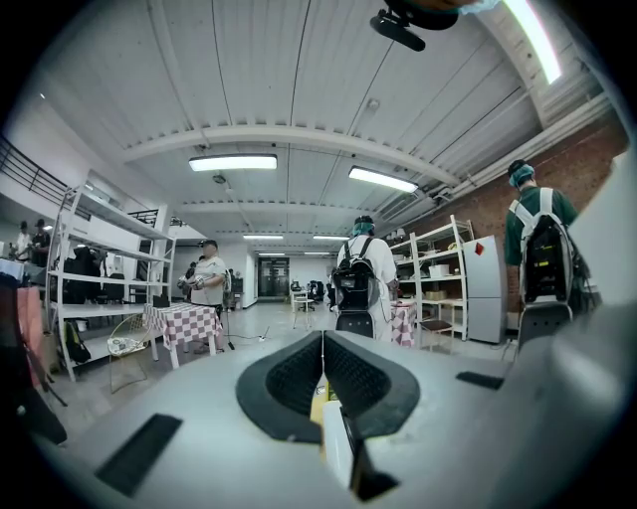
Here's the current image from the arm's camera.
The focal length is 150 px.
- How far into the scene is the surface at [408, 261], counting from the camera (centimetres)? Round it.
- 303 cm
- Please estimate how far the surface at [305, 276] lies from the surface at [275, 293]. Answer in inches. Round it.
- 53 in
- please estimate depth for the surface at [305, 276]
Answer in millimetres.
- 5490 mm
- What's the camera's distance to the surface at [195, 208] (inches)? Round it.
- 116 in
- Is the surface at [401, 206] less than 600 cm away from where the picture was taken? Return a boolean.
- true
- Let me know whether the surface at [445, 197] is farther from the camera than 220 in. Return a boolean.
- false
